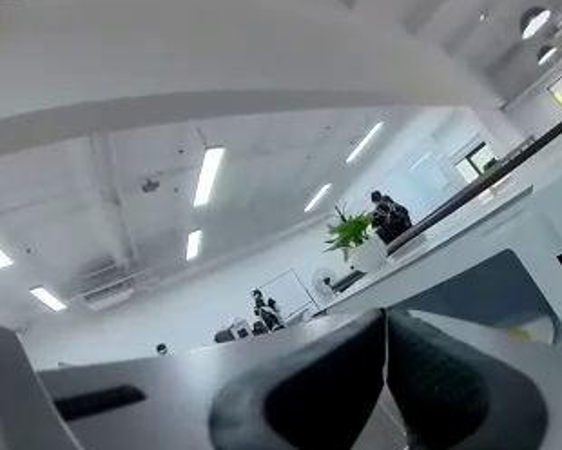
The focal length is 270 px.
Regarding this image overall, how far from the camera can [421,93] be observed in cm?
251.3

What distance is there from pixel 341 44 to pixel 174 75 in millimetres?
1681

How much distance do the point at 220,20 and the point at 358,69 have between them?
1.205 m

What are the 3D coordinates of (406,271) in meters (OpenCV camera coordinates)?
(0.117, 0.048, 0.247)

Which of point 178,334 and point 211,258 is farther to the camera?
point 211,258

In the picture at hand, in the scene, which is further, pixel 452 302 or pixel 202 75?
pixel 202 75

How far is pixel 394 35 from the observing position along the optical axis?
2.929 m

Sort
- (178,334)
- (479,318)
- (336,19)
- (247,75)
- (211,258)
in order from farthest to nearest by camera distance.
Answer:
(211,258) > (178,334) > (336,19) > (247,75) > (479,318)

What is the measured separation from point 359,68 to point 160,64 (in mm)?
1666

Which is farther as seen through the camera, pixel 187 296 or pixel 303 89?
pixel 187 296

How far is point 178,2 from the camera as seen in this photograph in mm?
1579

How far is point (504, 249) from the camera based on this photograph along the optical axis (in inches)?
6.38

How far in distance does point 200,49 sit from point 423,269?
5.728 feet

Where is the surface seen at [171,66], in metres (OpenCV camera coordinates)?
(-0.623, -0.781, 1.353)

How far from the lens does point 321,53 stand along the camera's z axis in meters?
1.984

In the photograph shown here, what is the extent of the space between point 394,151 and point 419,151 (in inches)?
21.45

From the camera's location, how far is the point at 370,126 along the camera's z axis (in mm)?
4302

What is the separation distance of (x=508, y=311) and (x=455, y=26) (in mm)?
4709

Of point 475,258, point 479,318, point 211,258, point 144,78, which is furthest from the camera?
point 211,258

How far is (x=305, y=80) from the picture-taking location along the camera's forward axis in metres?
1.738

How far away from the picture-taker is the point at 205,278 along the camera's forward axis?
5475 millimetres

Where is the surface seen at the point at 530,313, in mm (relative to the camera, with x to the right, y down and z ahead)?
(364, 160, 306)

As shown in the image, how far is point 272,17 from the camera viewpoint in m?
1.949
